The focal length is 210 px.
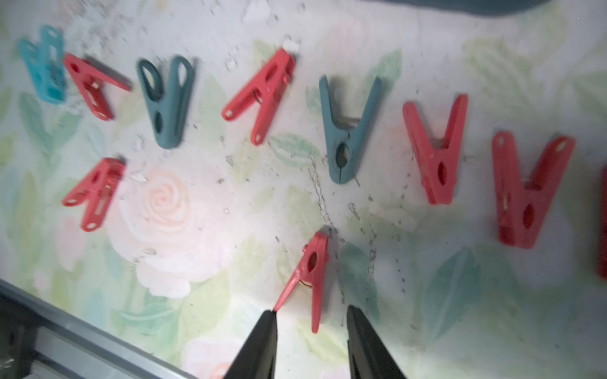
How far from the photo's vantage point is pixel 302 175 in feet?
0.466

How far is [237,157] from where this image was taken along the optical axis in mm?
152

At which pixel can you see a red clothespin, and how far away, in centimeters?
(312, 272), 13.0 centimeters

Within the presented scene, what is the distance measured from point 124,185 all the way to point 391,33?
221 millimetres

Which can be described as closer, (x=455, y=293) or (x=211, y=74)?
(x=455, y=293)

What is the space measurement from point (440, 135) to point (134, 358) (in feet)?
0.881

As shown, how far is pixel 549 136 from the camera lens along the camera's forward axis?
0.115 meters

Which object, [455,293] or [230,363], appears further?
[455,293]

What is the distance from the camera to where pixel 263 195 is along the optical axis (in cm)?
14.8

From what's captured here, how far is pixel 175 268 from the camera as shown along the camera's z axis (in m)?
0.162

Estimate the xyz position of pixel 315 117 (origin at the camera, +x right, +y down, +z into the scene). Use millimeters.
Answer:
(6, -49, 141)

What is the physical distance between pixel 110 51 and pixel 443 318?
0.305 m

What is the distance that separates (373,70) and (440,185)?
7.7 centimetres

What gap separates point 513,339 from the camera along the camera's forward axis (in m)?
0.118

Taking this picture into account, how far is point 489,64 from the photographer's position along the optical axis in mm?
121

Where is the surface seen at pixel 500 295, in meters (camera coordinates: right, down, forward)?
(0.109, 0.052, 0.119)

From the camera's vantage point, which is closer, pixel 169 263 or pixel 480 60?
pixel 480 60

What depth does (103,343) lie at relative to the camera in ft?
0.576
